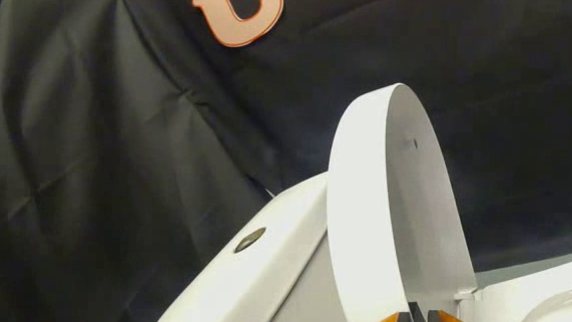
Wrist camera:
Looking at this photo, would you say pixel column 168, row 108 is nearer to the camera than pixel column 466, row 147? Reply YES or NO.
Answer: NO
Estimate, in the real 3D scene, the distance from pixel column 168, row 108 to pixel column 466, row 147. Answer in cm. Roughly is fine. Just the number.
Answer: 105
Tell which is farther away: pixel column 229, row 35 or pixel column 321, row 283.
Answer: pixel column 229, row 35
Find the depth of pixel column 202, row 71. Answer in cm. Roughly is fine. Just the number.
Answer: 122
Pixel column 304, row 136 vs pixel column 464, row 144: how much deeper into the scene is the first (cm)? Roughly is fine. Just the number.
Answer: 26
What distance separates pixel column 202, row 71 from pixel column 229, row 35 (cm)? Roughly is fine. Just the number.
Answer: 20
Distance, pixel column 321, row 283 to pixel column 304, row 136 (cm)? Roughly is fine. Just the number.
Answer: 87
